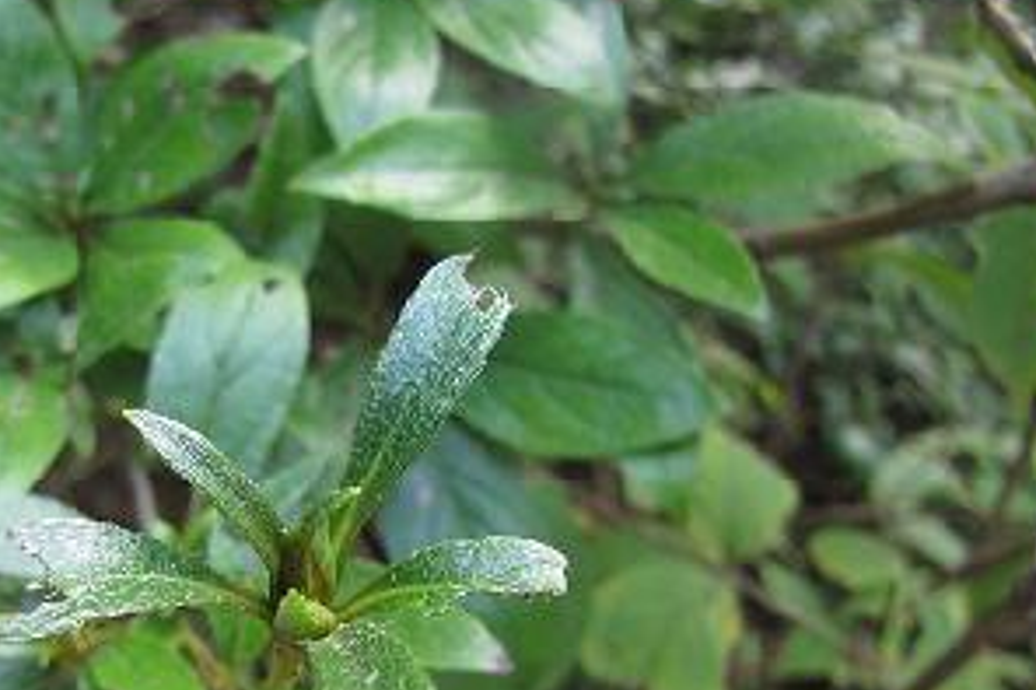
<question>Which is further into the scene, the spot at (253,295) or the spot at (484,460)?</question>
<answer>spot at (484,460)</answer>
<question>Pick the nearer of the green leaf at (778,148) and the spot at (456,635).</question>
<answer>spot at (456,635)</answer>
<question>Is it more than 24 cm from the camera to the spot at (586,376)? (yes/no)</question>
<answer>yes</answer>
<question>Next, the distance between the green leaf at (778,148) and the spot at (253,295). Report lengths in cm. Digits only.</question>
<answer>11.5</answer>
